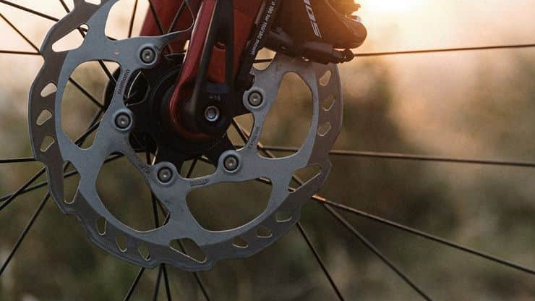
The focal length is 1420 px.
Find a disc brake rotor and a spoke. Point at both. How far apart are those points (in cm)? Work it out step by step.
Disc brake rotor: pixel (164, 170), depth ≈ 70.2 cm
Spoke: pixel (514, 46), depth ≈ 81.3 cm
Difference across the image ≈ 19.3 cm
Depth difference = 81.3 - 70.2 = 11.1 cm
Straight-line distance = sqrt(difference across the image^2 + depth difference^2) = sqrt(19.3^2 + 11.1^2) = 22.3 cm
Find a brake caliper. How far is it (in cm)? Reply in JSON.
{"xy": [310, 11], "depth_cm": 69.9}
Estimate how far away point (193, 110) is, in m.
0.686
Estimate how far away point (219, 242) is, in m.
0.714
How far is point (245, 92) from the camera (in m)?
0.707
